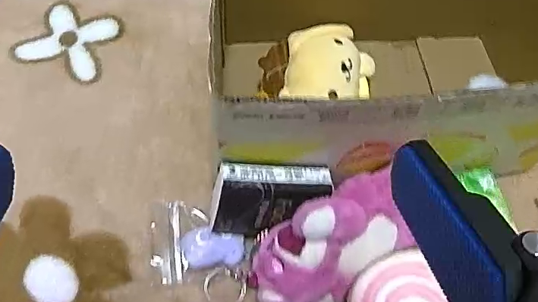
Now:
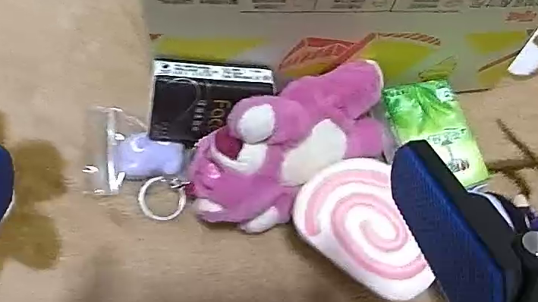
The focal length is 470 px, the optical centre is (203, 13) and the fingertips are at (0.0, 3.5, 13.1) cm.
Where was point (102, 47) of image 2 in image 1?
[163, 143]
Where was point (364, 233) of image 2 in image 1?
out of view
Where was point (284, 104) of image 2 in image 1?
[344, 204]
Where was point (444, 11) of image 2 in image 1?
[489, 111]
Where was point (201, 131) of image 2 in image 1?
[263, 226]
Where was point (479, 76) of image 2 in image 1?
[520, 160]
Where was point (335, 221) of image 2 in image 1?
out of view
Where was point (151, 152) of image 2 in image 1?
[214, 245]
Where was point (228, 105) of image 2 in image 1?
[290, 204]
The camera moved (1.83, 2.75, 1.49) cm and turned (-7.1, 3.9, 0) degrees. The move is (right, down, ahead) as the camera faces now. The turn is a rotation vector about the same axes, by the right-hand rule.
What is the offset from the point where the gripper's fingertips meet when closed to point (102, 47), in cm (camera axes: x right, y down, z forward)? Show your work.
Match in image 1: (163, 143)
Lens distortion: too large to triangulate
Estimated depth ~ 31.5 cm
Right of the camera = (x - centre x) * depth / focal length = (102 - 203) * 31.5 / 470 = -6.8 cm
Down from the camera = (y - centre y) * depth / focal length = (47 - 13) * 31.5 / 470 = 2.3 cm
From the fingertips = (right, down, depth) - fingertips = (-6.8, 2.3, 31.5) - (0.0, 3.5, 13.1) = (-6.8, -1.2, 18.4) cm
Would closing now pinch that exact spot? no
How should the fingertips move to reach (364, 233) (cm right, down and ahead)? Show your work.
Match in image 1: out of view, so can't triangulate
Estimated depth ~ 18.7 cm
Right of the camera ~ 7.3 cm
Down from the camera ~ 10.0 cm
From the fingertips = (right, down, depth) - fingertips = (7.3, 10.0, 18.7) - (0.0, 3.5, 13.1) = (7.3, 6.5, 5.6) cm
Would closing now pinch that exact spot? no
